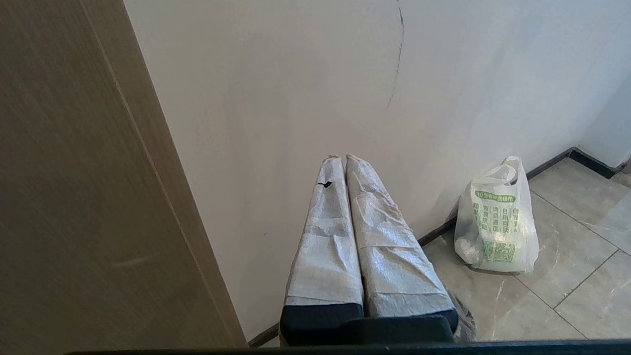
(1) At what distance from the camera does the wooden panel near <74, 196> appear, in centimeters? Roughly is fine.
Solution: Estimated at 18 cm.
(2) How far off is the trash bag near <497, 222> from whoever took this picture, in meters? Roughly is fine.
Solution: 0.97 m.
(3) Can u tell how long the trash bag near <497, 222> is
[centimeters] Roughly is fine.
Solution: Roughly 33 cm.
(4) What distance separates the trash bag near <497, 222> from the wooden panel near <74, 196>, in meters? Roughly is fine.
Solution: Best guess: 1.06 m.
